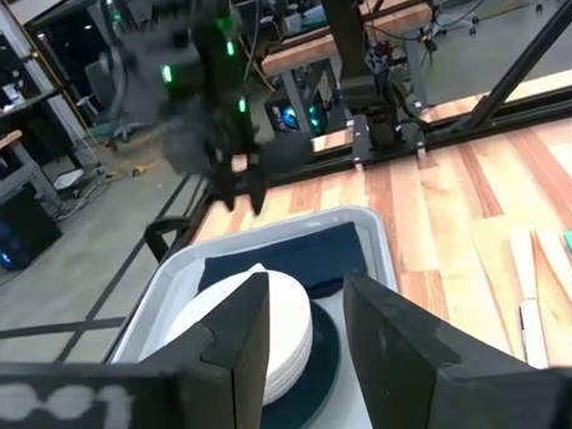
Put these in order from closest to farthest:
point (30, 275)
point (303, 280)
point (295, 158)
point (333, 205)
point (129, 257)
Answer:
point (295, 158)
point (303, 280)
point (333, 205)
point (129, 257)
point (30, 275)

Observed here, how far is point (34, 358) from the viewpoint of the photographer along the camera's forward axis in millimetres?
2002

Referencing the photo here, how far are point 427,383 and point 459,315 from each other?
38.3 cm

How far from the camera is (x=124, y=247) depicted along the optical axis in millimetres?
2719

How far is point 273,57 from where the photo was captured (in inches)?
77.65

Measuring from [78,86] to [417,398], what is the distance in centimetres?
555.8

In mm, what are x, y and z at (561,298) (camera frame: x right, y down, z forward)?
(260, 79, 383)

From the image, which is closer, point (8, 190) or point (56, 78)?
point (8, 190)

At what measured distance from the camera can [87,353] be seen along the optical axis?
188.3 cm

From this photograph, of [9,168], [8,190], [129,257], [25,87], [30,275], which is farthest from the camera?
[25,87]

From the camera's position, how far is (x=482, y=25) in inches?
157.62

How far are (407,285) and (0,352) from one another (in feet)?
8.263

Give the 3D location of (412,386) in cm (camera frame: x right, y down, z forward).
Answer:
(2.1, 2.8, 6.6)

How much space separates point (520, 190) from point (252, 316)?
0.555 meters

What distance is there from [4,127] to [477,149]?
13.905 ft

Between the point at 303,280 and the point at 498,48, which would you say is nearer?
the point at 303,280

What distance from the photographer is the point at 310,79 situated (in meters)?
2.701

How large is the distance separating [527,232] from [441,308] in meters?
0.145

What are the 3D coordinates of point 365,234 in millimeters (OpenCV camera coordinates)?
(107, 28, 550)

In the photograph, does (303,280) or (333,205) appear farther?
(333,205)

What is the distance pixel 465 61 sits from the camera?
3.331 meters

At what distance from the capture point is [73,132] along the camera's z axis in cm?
460.0

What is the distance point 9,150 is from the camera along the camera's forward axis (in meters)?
3.408
